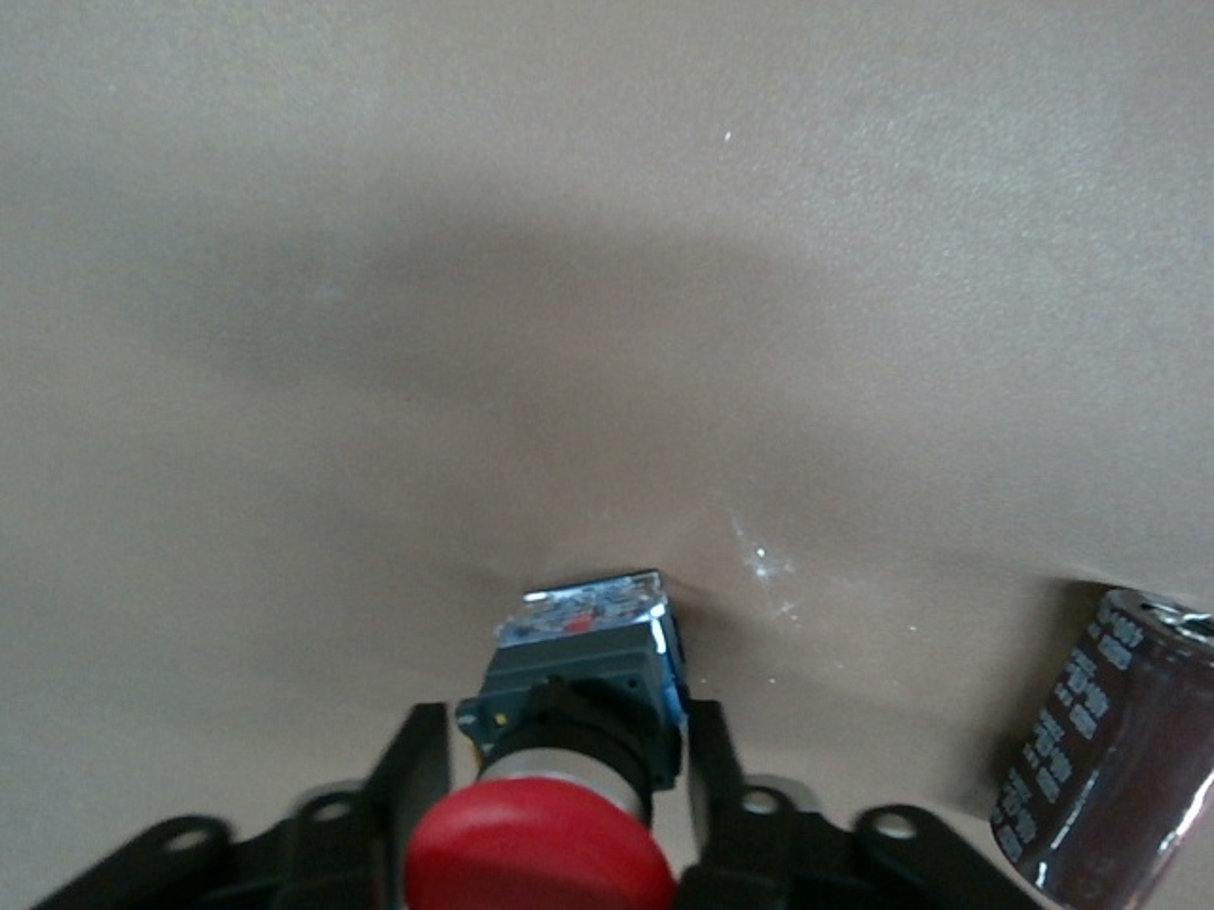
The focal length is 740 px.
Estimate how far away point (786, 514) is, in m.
0.16
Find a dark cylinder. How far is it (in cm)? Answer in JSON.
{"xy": [1110, 740], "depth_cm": 14.6}
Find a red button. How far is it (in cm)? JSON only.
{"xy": [551, 854], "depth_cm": 10.1}
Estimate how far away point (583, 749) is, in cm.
11.8
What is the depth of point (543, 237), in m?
0.15
